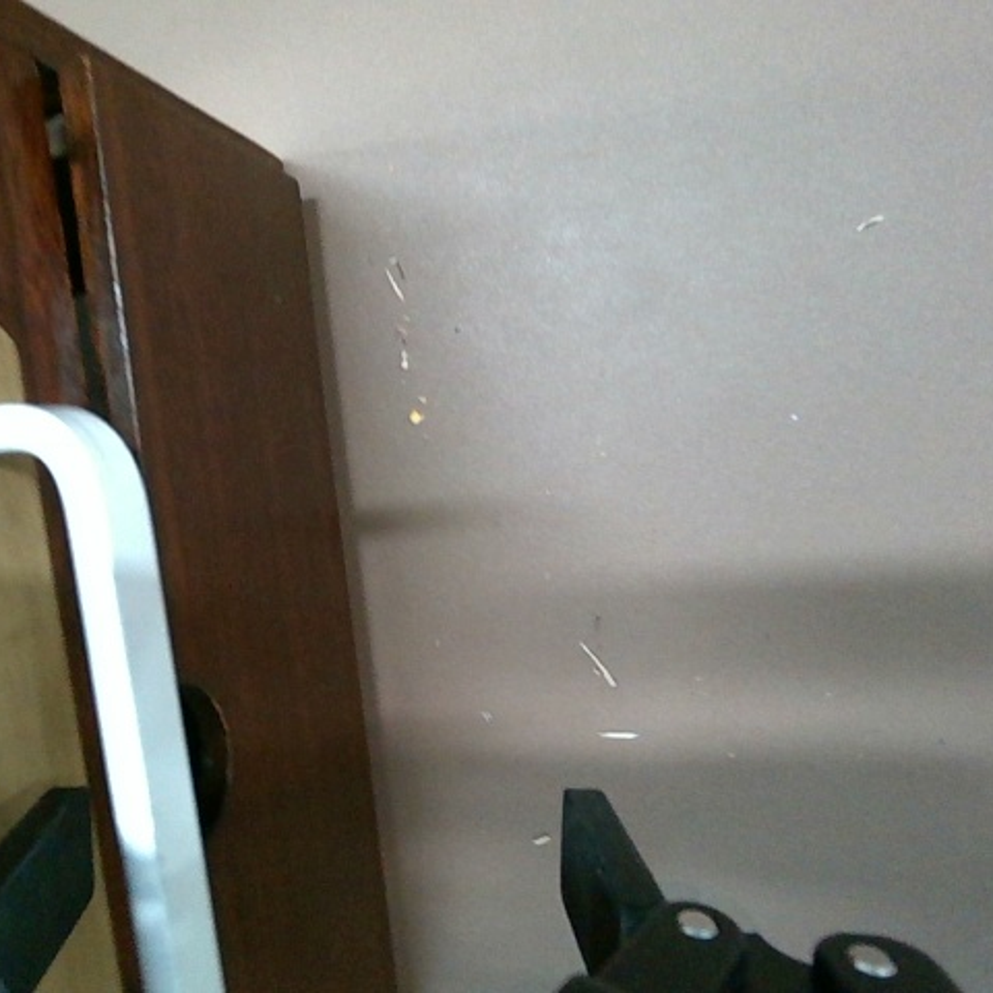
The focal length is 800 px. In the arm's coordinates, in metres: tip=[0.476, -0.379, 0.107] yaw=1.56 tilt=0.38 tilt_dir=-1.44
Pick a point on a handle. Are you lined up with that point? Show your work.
Handle: pixel (114, 621)
Where the gripper would land: (475, 641)
Offset right in the image: about -0.020 m
Offset up in the image: about 0.048 m
Image right, in the arm's axes = (cos(yaw), sin(yaw)) = (cos(1.56), sin(1.56)) = (0.011, 1.000)
Image up, in the arm's axes = (-sin(yaw), cos(yaw)) = (-1.000, 0.011)
Move = offset right * image right + offset up * image up = -0.020 * (0.011, 1.000) + 0.048 * (-1.000, 0.011) = (-0.048, -0.019) m
New position = tip + move = (0.476, -0.379) + (-0.048, -0.019) = (0.428, -0.398) m
Length of the move = sqrt((-0.048)^2 + (-0.019)^2) = 0.052 m
Lined up (within 0.02 m)? 0.052 >= 0.02, so no
